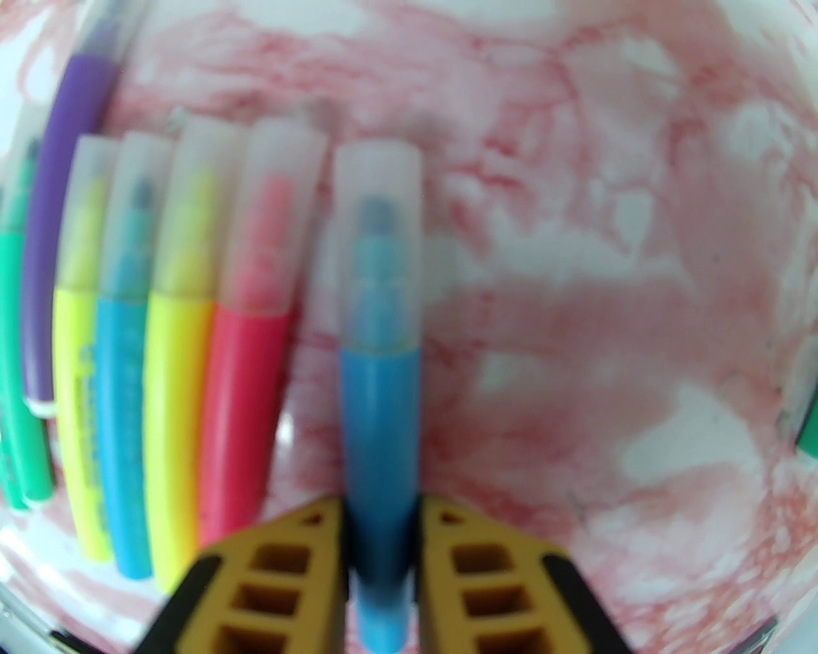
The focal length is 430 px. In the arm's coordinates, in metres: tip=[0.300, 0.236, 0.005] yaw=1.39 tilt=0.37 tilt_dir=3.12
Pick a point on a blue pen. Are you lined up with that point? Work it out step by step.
Blue pen: at (380, 409)
Going straight down, the gripper lands at: (392, 520)
Error right in the picture: about -0.002 m
Error up in the picture: about 0.033 m
Picture right, in the arm's axes = (cos(yaw), sin(yaw)) = (cos(1.39), sin(1.39)) = (0.180, 0.984)
Picture up, in the arm's axes = (-sin(yaw), cos(yaw)) = (-0.984, 0.180)
Move = error right * picture right + error up * picture up = -0.002 * (0.180, 0.984) + 0.033 * (-0.984, 0.180) = (-0.033, 0.004) m
Goal = tip + move = (0.300, 0.236) + (-0.033, 0.004) = (0.267, 0.240) m
Length of the move = sqrt((-0.033)^2 + 0.004^2) = 0.033 m
Lined up (within 0.02 m)? 0.033 >= 0.02, so no
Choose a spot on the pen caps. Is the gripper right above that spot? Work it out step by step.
Pen caps: at (276, 210)
Going straight down, the gripper lands at: (392, 520)
Error right in the picture: about -0.022 m
Error up in the picture: about 0.068 m
Picture right, in the arm's axes = (cos(yaw), sin(yaw)) = (cos(1.39), sin(1.39)) = (0.180, 0.984)
Picture up, in the arm's axes = (-sin(yaw), cos(yaw)) = (-0.984, 0.180)
Move = error right * picture right + error up * picture up = -0.022 * (0.180, 0.984) + 0.068 * (-0.984, 0.180) = (-0.071, -0.009) m
Goal = tip + move = (0.300, 0.236) + (-0.071, -0.009) = (0.229, 0.227) m
Length of the move = sqrt((-0.071)^2 + (-0.009)^2) = 0.072 m
Lined up (within 0.02 m)? 0.072 >= 0.02, so no
